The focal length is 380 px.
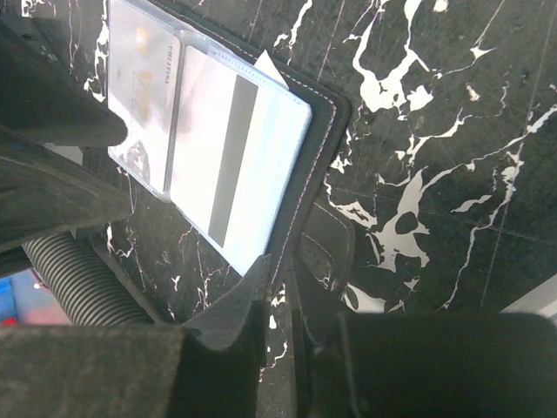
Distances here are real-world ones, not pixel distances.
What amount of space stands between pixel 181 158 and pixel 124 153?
2.26 inches

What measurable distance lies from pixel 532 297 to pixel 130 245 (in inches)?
10.80

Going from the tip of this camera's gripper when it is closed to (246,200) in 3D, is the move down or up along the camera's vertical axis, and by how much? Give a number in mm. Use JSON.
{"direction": "up", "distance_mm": 24}

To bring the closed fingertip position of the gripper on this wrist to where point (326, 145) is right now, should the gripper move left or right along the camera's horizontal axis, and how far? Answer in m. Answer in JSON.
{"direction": "right", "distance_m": 0.018}

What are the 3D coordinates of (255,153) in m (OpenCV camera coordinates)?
(-0.010, -0.023, 0.159)

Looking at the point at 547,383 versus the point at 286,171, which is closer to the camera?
the point at 547,383

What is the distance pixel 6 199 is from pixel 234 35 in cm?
10.9

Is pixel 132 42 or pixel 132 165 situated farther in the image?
pixel 132 165

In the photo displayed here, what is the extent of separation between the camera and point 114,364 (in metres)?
0.031

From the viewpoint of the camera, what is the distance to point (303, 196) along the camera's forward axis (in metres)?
0.152

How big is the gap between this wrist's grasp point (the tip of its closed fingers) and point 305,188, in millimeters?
31

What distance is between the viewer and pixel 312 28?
135mm

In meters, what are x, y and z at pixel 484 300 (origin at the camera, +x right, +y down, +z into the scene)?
(0.065, 0.029, 0.118)

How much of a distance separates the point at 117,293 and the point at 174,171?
0.476ft

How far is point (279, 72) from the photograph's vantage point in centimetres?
14.7

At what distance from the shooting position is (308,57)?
0.139m

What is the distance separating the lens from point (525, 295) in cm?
10.9

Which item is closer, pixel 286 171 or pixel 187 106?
pixel 286 171

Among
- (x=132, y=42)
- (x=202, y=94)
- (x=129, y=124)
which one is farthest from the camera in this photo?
(x=129, y=124)

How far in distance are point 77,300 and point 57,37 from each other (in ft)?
0.663

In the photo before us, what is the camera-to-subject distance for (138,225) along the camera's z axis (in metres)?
0.281

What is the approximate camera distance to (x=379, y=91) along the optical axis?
4.89 inches

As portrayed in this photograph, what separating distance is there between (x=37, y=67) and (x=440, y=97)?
0.159 meters

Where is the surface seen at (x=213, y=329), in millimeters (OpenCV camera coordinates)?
(-13, 24, 74)

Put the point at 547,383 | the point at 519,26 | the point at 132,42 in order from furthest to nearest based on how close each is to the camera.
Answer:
the point at 132,42
the point at 519,26
the point at 547,383

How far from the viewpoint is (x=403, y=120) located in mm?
121

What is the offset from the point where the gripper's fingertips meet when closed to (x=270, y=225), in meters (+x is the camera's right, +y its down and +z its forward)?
(-0.003, -0.013, 0.016)
